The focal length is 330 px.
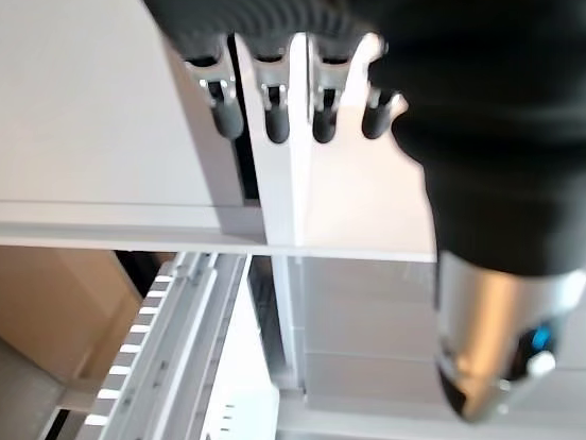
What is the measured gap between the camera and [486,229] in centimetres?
5.9

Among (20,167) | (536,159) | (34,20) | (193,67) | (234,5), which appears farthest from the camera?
(20,167)

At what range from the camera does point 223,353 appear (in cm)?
42.1

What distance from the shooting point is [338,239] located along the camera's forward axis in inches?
16.25

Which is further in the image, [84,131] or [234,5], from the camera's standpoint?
[84,131]

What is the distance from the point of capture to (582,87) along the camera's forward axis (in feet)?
0.142

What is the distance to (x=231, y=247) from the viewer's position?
1.463ft

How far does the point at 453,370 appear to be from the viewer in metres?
0.081

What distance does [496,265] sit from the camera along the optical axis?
62 millimetres

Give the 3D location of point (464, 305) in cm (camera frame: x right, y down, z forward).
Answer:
(3.8, 1.9, 7.0)

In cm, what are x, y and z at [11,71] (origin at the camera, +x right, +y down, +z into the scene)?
(-28.2, -14.8, 35.7)

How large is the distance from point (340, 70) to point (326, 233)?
29.5 cm

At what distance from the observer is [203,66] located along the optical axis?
0.388 feet

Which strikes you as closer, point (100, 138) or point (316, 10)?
point (316, 10)

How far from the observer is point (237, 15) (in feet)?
0.242

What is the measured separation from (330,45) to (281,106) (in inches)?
2.20

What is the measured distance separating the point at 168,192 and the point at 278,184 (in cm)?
15.9

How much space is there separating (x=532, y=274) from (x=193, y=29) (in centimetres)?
8.9

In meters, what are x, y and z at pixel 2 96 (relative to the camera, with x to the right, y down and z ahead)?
(-0.308, -0.131, 0.379)

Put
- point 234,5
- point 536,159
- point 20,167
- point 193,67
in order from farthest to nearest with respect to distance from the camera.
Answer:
point 20,167 → point 193,67 → point 234,5 → point 536,159

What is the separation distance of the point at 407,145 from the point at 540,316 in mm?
43

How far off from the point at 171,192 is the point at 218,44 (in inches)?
14.02

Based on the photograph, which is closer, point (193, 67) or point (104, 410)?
point (193, 67)
